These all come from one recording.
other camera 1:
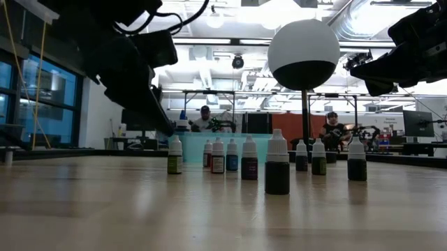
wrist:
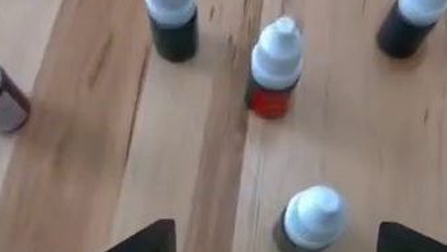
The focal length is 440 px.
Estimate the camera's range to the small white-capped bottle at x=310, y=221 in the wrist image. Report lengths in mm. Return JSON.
{"result_mm": 120}
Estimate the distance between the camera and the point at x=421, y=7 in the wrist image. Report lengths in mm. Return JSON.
{"result_mm": 161}
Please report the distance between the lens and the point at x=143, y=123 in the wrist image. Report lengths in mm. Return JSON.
{"result_mm": 176}
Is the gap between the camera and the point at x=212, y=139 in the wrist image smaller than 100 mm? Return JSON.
{"result": false}
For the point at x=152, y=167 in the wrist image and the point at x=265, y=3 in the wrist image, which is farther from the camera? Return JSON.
{"result": "point at x=265, y=3 in the wrist image"}
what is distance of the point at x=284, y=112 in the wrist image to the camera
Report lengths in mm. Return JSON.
{"result_mm": 175}
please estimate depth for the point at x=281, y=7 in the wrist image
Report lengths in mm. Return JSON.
{"result_mm": 200}
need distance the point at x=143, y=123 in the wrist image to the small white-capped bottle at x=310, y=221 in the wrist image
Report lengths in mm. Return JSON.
{"result_mm": 84}
